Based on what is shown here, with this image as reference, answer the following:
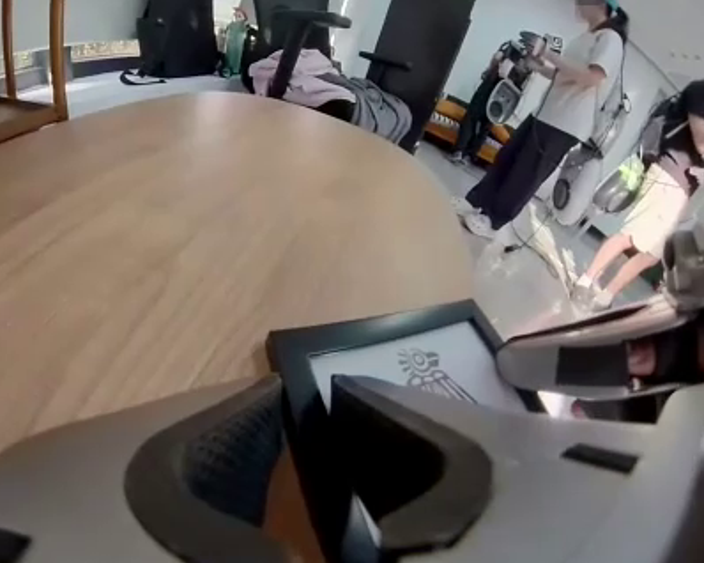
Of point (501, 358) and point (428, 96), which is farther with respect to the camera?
point (428, 96)

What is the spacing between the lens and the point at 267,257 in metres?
0.176

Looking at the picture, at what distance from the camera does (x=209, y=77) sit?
787mm

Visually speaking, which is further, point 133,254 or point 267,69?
point 267,69

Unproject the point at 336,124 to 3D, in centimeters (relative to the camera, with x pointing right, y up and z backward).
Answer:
(-2.4, 32.0, -49.1)

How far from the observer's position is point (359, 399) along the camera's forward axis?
0.089m

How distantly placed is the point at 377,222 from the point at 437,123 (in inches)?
138.54

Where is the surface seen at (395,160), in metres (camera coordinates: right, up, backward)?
(0.079, 0.208, -0.436)

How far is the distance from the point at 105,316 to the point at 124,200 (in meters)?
0.105

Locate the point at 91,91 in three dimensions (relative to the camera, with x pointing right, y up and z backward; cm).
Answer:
(-68.8, 49.6, -39.8)

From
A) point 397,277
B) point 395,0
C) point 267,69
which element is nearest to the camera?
point 397,277

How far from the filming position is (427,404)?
81 millimetres

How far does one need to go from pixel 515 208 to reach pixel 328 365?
174.1cm

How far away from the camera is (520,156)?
1313 millimetres

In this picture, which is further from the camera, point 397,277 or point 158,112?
point 158,112

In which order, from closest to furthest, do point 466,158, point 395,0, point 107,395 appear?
point 107,395
point 395,0
point 466,158

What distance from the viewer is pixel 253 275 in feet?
0.531

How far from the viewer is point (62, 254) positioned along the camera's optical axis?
0.355ft

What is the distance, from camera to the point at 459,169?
2.719 metres

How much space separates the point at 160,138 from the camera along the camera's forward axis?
8.93 inches

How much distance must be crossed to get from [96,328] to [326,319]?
0.415ft

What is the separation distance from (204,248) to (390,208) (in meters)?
0.203

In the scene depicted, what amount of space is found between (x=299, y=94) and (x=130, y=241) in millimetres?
744
